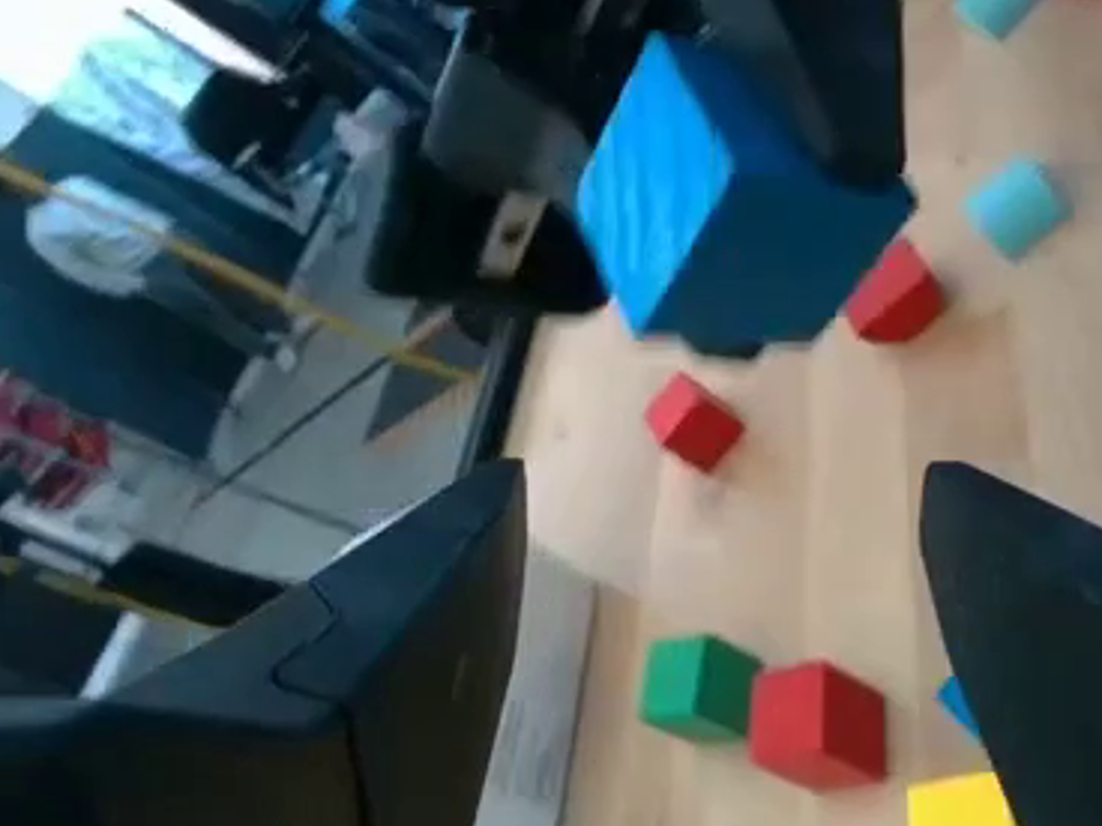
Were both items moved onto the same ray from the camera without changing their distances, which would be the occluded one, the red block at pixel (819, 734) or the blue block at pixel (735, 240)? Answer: the red block
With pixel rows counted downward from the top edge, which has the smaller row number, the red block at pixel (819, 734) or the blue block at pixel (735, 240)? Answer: the blue block
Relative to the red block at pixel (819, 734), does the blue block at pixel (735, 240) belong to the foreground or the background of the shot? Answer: the foreground
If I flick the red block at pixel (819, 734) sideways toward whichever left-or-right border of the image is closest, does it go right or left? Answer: right
